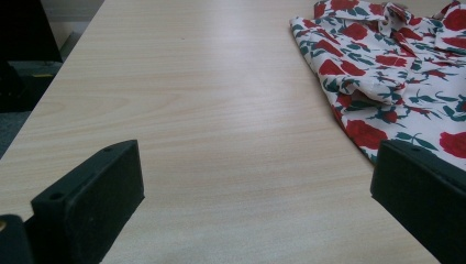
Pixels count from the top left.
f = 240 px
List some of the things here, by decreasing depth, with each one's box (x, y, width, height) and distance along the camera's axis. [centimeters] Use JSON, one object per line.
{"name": "black monitor", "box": [0, 0, 62, 111], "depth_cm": 103.4}
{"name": "floral cloth", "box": [290, 0, 176, 170], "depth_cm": 24.6}

